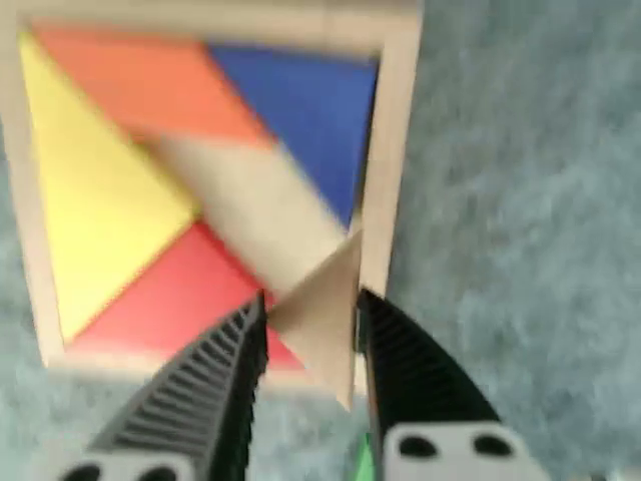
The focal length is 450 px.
**Compute the norm of the vector from the pale tan triangle seen at (323, 321) to the spot at pixel (506, 438). (in centimeters) Roughly is fine.**
5 cm

**Now determine: the spot at pixel (506, 438) or the pale tan triangle seen at (323, 321), which is farther from the camera?**
The pale tan triangle seen at (323, 321)

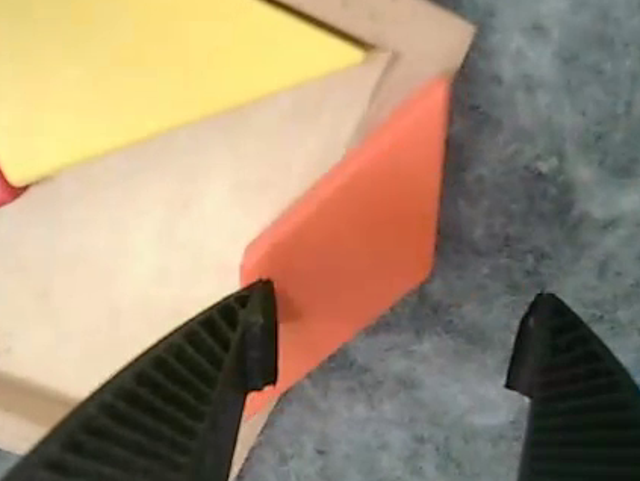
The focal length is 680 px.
**Compute the norm of the vector from the square wooden tray seen at (133, 242) to the grey mat seen at (634, 59). (in centimeters) Roughly is fine.**
10 cm

**Now determine: the spot at pixel (209, 391) or the grey mat seen at (634, 59), which is farther from the camera?**
The grey mat seen at (634, 59)

